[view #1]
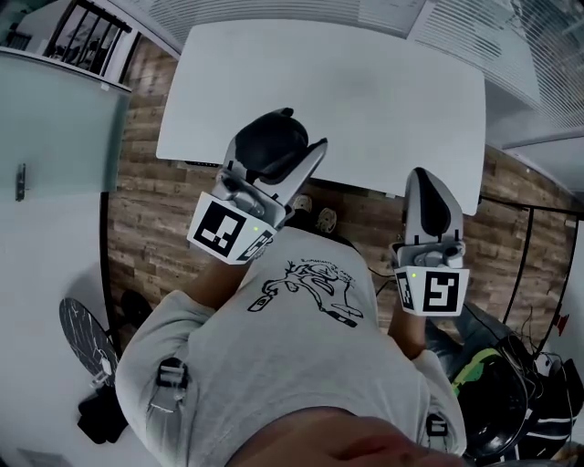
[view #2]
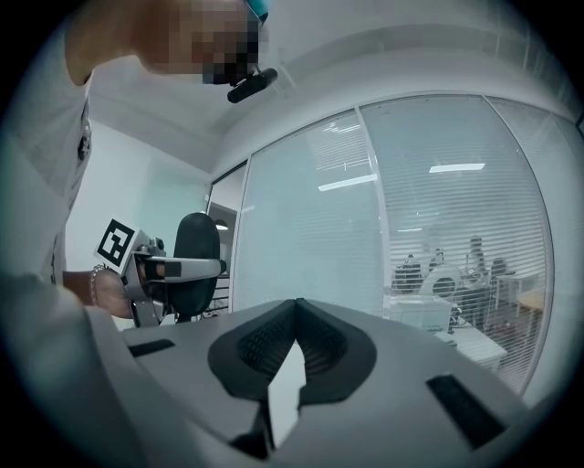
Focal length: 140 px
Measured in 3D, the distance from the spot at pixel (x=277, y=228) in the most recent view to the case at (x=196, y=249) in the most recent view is 77cm.
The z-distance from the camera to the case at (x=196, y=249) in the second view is 18cm.
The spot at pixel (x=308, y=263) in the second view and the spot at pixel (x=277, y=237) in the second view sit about 30cm from each other.
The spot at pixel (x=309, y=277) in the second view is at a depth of 76cm.
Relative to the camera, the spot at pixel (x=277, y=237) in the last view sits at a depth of 94cm.
